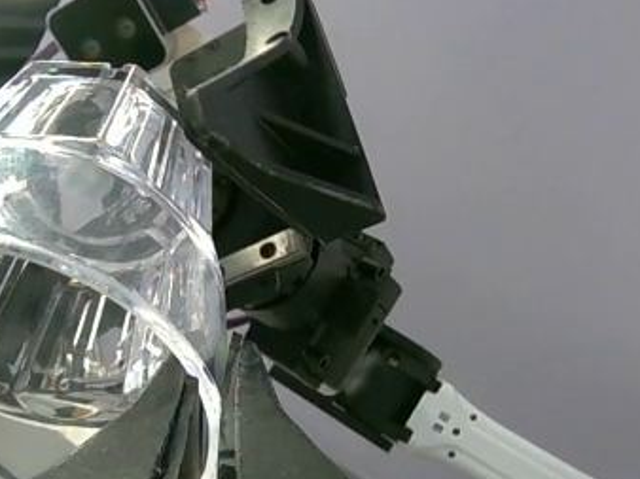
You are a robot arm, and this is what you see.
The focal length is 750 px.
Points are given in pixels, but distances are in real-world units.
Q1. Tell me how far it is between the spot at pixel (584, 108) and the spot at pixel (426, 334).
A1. ~29 centimeters

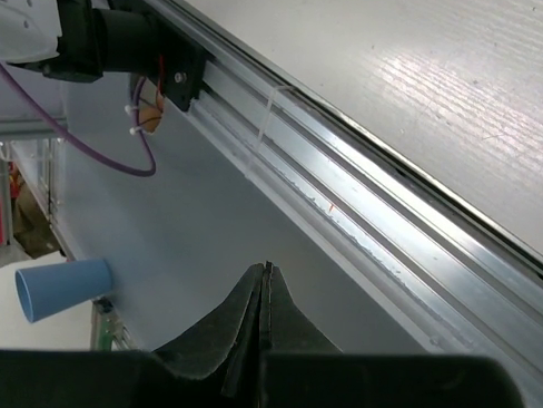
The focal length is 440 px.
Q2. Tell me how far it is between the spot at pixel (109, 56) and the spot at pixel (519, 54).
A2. ~37 centimeters

